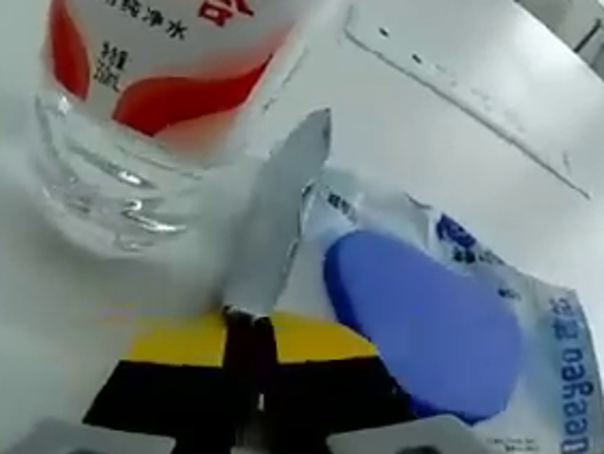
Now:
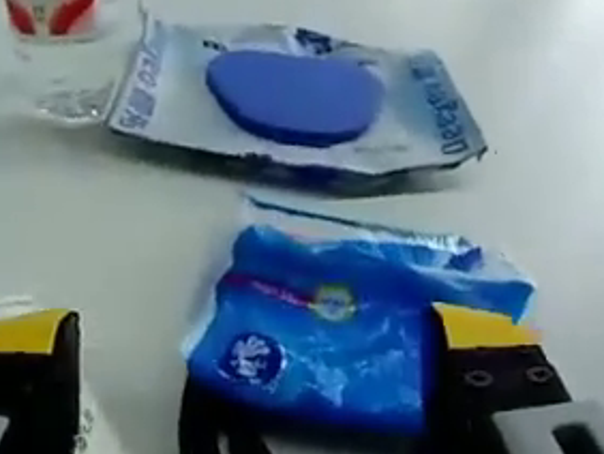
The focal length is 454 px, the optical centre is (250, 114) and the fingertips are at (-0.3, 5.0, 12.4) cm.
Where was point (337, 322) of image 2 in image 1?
out of view
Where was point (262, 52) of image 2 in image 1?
[400, 241]
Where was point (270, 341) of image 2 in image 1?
out of view
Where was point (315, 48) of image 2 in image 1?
[455, 249]
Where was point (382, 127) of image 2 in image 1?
[513, 406]
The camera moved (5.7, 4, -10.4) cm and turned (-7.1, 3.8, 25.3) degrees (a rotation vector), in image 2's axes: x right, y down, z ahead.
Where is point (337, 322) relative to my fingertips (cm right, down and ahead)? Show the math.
Match in image 1: out of view, so can't triangulate
Estimated depth ≈ 15.4 cm
Right of the camera ≈ 3.2 cm
Down from the camera ≈ 7.7 cm
Offset = (right, down, depth) − fingertips = (3.2, 7.7, 15.4) − (-0.3, 5.0, 12.4) = (3.5, 2.7, 3.0) cm
Between the fingers? no
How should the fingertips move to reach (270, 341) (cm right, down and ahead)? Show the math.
Match in image 1: out of view, so can't triangulate
Estimated depth ≈ 14.0 cm
Right of the camera ≈ 0.7 cm
Down from the camera ≈ 7.7 cm
Offset = (right, down, depth) − fingertips = (0.7, 7.7, 14.0) − (-0.3, 5.0, 12.4) = (1.0, 2.7, 1.6) cm
Between the fingers? no
